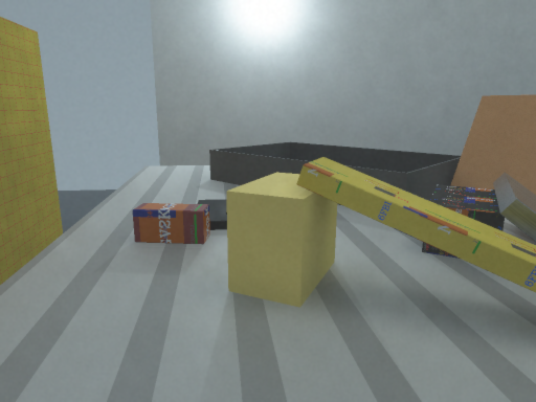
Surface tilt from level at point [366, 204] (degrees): 90 degrees
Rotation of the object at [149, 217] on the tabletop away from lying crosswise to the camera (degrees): 4 degrees
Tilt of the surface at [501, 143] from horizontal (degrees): 60 degrees
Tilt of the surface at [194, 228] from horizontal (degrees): 90 degrees
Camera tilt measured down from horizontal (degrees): 14 degrees
